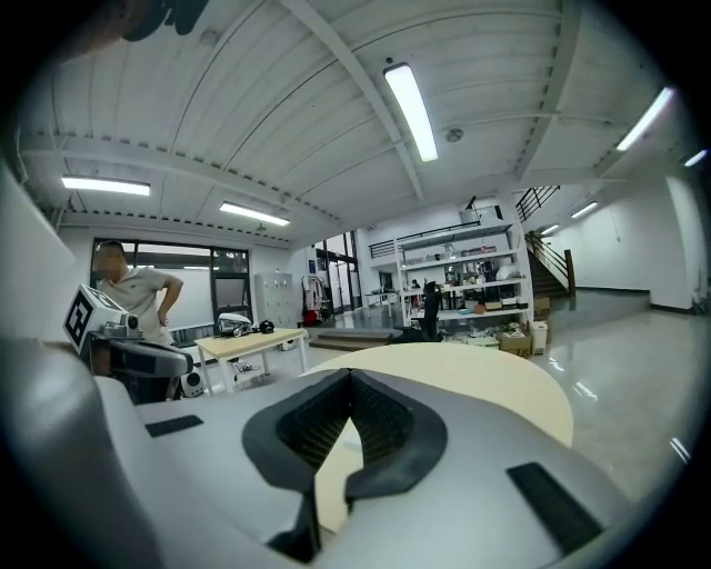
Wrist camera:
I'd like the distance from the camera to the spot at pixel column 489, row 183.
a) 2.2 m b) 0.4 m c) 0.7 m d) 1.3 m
a
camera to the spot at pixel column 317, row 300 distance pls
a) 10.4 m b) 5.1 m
b
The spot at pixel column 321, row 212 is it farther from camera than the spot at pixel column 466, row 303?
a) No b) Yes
b
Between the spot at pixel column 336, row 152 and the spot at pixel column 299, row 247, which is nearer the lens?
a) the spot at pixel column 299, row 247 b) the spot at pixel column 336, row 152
b
